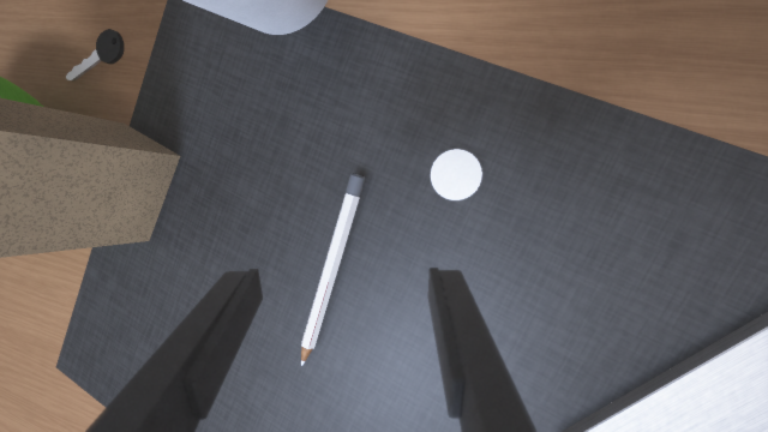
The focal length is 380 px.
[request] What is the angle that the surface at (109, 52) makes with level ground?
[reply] 1 degree
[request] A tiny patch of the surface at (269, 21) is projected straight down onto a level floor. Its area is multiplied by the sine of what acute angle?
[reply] 9 degrees
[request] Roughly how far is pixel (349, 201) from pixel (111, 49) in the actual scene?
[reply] 180 millimetres
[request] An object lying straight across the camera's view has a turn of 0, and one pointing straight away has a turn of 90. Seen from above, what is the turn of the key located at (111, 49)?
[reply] 23 degrees
